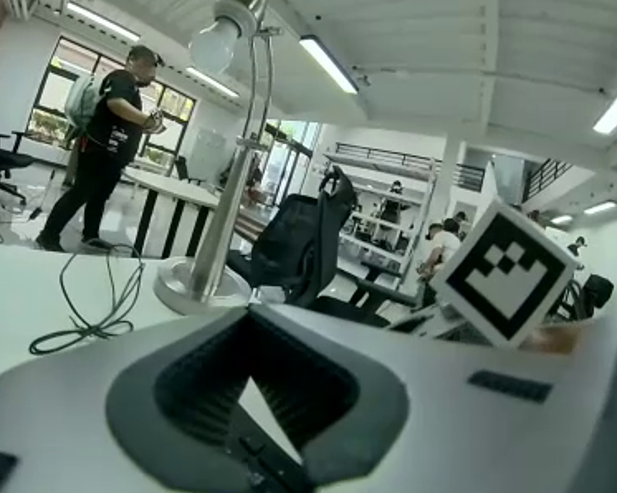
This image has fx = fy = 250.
> what is distance of pixel (321, 95) to the camera
In cm, please.
396 cm
> Pixel (316, 10) — depth, in cm?
186 cm
> depth from camera for pixel (260, 248)
In cm, please.
141 cm
